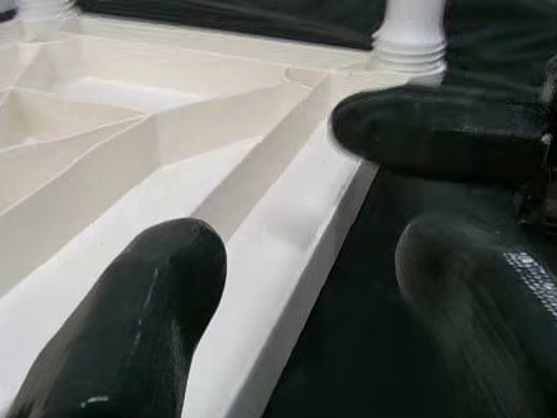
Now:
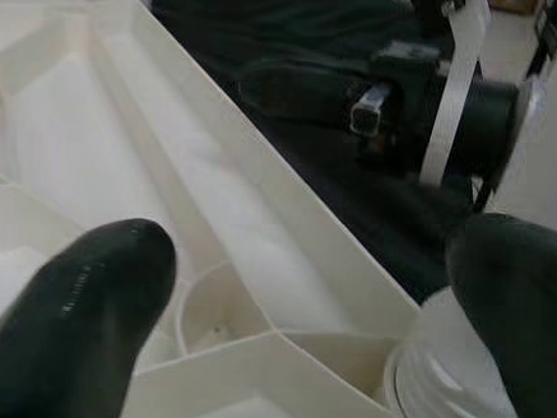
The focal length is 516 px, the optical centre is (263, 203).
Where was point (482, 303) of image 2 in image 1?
on the gripper
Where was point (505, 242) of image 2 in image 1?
on the gripper
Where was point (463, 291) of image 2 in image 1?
on the gripper
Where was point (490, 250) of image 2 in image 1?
on the gripper
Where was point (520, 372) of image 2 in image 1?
on the gripper
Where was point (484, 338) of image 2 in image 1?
on the gripper
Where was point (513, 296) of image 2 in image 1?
on the gripper
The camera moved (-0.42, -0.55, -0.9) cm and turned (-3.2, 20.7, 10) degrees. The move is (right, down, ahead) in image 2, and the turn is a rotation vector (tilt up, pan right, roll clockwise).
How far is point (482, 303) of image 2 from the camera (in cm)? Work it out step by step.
Same point in image 1: it moves with the camera, so can't triangulate
Depth: about 8.7 cm
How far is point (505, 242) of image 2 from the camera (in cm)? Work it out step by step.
Same point in image 1: it moves with the camera, so can't triangulate
Depth: about 8.4 cm
